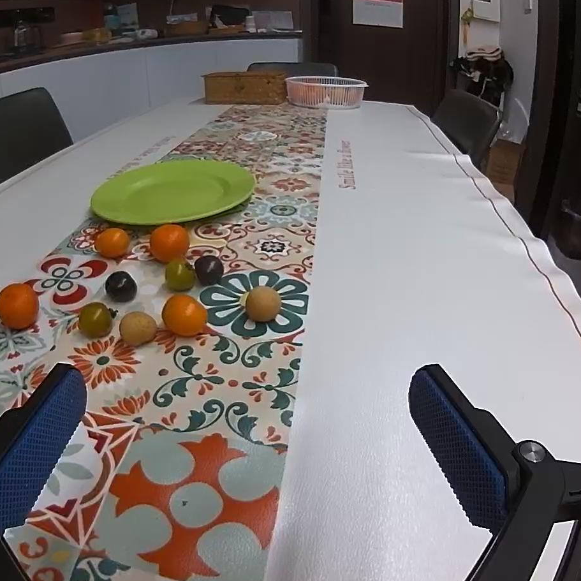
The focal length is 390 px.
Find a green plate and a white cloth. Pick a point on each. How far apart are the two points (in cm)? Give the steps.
Green plate: at (169, 191), depth ≈ 53.7 cm
White cloth: at (428, 268), depth ≈ 36.5 cm
Gap across the image ≈ 30.5 cm
Depth gap = 53.7 - 36.5 = 17.2 cm
Distance = sqrt(gap across the image^2 + depth gap^2) = sqrt(30.5^2 + 17.2^2) = 35.0 cm
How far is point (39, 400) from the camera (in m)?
0.082
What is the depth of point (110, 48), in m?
1.707
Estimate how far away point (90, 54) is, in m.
1.551
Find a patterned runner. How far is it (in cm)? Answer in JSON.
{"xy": [145, 536], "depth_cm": 15.8}
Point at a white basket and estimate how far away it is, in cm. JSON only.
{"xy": [307, 90], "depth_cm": 109.0}
